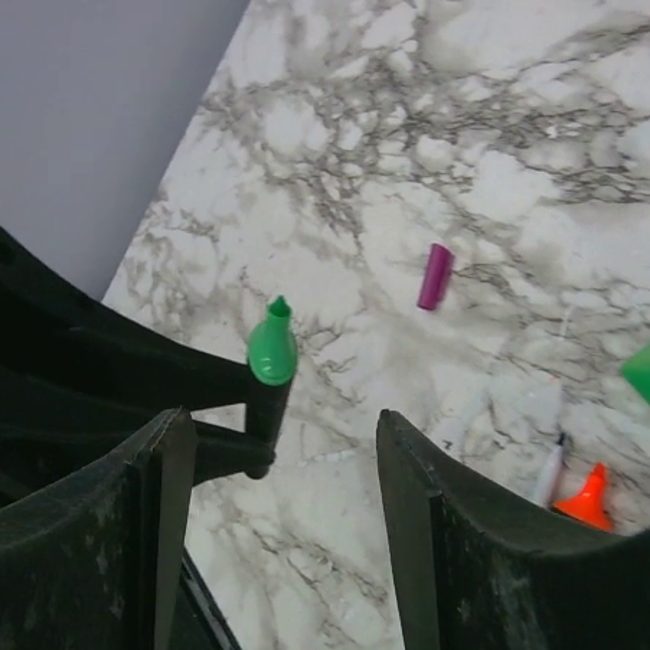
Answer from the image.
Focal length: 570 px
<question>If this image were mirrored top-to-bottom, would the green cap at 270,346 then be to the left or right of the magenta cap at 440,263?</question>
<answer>Left.</answer>
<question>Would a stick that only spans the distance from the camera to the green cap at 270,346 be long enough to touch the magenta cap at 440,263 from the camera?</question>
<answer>No.</answer>
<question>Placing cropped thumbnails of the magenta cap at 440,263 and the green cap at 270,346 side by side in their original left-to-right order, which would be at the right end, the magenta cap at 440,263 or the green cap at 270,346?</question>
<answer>The magenta cap.</answer>
